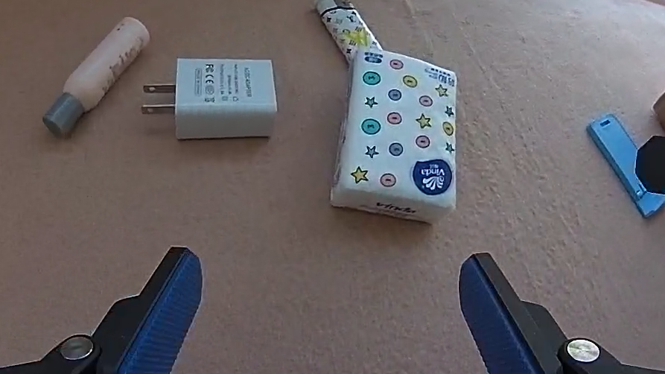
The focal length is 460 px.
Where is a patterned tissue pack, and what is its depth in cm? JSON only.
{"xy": [398, 140], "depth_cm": 20.1}
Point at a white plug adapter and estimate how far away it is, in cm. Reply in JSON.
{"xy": [221, 99], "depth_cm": 20.1}
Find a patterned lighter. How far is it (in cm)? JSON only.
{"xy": [345, 24], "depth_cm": 26.6}
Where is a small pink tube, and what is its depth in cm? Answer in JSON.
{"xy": [100, 77], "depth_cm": 20.1}
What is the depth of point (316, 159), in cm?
22.3
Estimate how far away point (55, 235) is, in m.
0.17
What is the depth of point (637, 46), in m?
0.37
